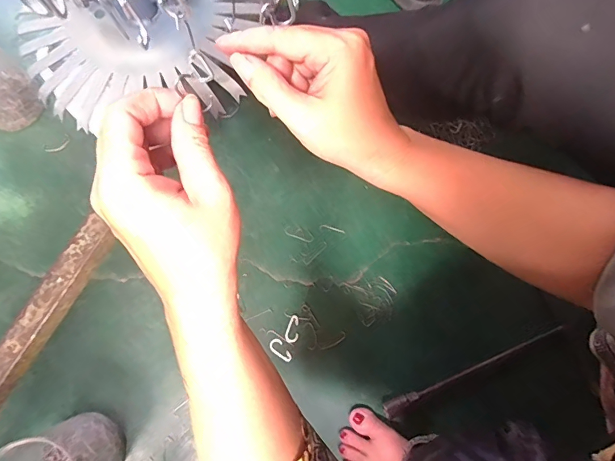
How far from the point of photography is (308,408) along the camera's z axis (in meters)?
0.576

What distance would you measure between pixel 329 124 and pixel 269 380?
0.555ft

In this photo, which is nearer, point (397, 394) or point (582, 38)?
point (582, 38)

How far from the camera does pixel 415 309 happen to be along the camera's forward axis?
60.1cm

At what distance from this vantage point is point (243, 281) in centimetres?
60.6

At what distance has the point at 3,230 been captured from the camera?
2.036 feet

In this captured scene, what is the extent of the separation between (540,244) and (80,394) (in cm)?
59.4

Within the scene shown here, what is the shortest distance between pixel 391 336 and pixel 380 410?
101 millimetres

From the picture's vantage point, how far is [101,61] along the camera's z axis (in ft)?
1.056

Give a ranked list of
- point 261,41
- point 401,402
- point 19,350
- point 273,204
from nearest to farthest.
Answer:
point 261,41 < point 19,350 < point 401,402 < point 273,204

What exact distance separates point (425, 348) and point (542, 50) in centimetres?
42.4

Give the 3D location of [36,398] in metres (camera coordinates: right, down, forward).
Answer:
(-0.361, 0.224, 0.554)

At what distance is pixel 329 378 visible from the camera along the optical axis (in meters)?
0.586

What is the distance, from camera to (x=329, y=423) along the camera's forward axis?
0.572 metres

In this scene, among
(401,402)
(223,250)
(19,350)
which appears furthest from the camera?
(401,402)

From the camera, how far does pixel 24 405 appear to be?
549 mm

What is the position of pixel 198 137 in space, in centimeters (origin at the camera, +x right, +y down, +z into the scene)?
(-5.8, -4.9, 22.2)

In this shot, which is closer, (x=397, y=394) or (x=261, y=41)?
(x=261, y=41)

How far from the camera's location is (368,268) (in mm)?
615

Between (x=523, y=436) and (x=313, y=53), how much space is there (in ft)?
0.933

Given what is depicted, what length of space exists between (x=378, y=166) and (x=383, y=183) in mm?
14

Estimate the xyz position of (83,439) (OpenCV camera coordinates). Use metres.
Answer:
(-0.282, 0.263, 0.523)
